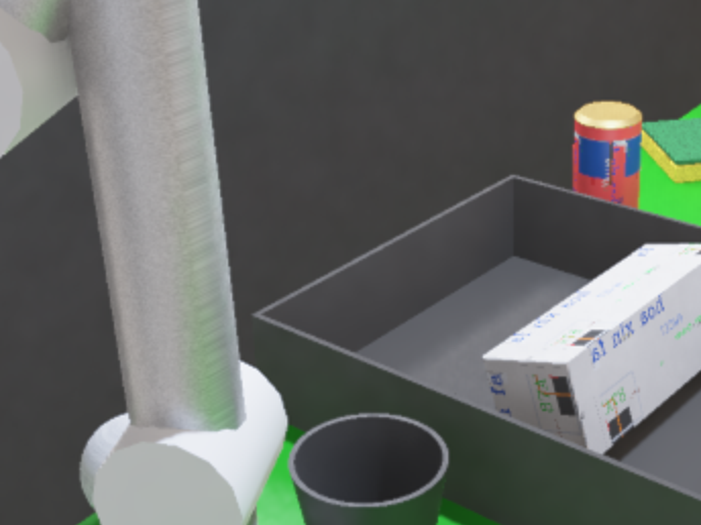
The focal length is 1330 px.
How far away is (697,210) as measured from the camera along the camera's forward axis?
1191 mm

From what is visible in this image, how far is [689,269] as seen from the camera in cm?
90.3

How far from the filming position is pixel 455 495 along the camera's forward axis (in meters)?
0.823

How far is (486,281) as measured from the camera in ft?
3.544

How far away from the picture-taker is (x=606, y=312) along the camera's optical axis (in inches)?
34.12

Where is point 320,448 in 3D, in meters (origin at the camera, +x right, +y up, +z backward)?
(-0.017, -0.106, -0.768)

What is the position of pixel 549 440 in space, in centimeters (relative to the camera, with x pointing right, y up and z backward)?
(11.2, -9.9, -75.2)

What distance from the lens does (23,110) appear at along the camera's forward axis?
52.6 cm

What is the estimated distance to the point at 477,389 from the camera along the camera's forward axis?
0.935 meters

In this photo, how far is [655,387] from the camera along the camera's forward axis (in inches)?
34.17
